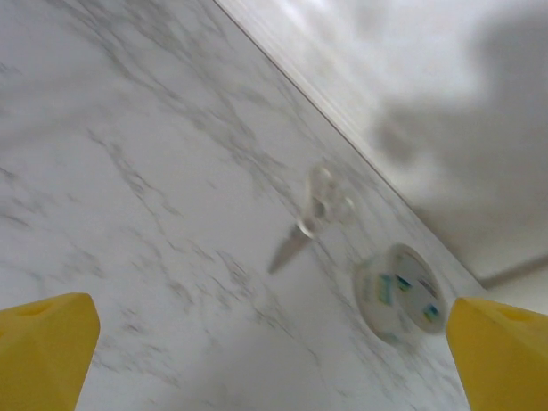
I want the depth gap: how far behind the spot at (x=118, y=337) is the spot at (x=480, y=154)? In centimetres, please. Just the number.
29.2

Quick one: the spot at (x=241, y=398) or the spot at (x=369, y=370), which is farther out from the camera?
spot at (x=369, y=370)

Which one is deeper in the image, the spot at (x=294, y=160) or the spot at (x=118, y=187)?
spot at (x=294, y=160)

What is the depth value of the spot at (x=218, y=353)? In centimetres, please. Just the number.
25.1

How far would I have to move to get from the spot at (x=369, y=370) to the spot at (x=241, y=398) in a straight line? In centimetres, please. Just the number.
15.2

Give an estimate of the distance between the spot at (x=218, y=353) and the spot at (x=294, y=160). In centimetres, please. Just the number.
25.2

